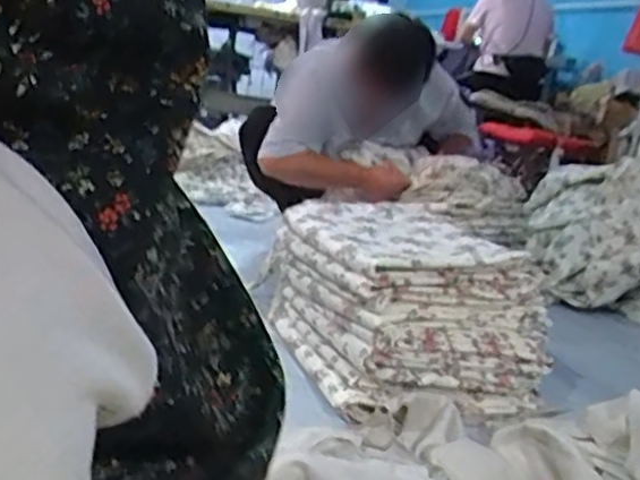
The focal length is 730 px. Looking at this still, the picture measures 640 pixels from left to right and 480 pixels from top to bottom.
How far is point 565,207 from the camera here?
69.44 inches

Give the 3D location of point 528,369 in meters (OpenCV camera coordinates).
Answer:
(0.293, 0.183, 1.040)

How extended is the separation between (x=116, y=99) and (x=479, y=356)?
87.8 centimetres

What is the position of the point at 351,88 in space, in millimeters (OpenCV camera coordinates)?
(79, -377, 1826)

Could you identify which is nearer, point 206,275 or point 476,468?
point 206,275

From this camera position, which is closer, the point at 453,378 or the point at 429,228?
the point at 453,378

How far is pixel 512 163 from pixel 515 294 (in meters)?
1.90

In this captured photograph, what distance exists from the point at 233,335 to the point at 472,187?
1.23 meters

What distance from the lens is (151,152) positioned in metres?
0.21

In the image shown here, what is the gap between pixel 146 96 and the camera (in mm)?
219

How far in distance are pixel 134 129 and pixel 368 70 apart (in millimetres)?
1640

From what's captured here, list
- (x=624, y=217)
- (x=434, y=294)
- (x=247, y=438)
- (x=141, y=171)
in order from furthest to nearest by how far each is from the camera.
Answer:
1. (x=624, y=217)
2. (x=434, y=294)
3. (x=247, y=438)
4. (x=141, y=171)

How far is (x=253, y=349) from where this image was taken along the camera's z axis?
318 mm

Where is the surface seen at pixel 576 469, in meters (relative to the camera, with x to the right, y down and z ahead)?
(0.277, 0.249, 0.803)

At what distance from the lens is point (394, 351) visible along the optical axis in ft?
3.22

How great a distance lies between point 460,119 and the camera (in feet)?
5.66

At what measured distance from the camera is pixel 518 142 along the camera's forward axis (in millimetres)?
2747

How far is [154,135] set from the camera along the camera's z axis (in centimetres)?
21.1

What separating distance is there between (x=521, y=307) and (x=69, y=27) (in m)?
0.94

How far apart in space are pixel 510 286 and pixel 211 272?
781 mm

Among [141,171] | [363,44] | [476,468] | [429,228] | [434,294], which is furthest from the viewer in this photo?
[363,44]

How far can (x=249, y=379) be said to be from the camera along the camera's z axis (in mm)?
316
